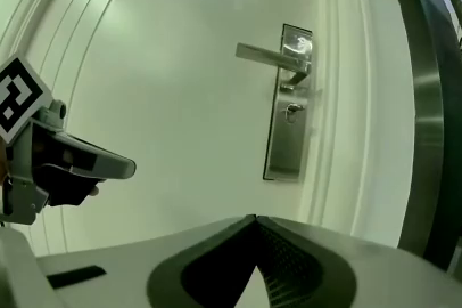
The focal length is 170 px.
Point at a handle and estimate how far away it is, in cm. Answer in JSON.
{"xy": [275, 56], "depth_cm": 26.2}
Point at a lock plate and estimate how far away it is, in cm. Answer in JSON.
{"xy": [289, 116], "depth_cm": 32.4}
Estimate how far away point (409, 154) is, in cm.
34.8
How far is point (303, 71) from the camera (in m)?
0.278
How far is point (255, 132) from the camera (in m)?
0.324
